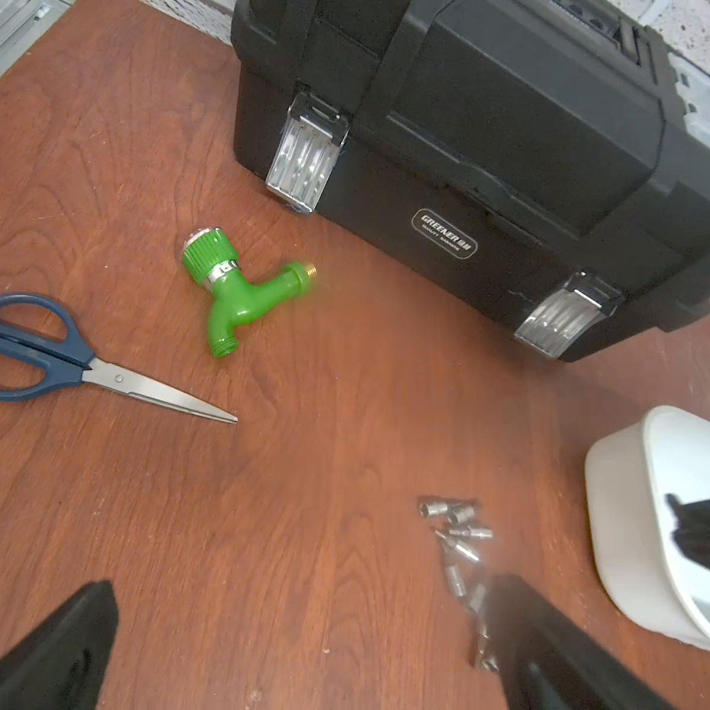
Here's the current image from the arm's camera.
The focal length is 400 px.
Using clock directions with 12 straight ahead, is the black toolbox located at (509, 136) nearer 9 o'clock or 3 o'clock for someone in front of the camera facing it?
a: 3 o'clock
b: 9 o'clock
b
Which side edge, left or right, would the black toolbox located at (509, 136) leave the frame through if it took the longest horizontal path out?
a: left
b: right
a
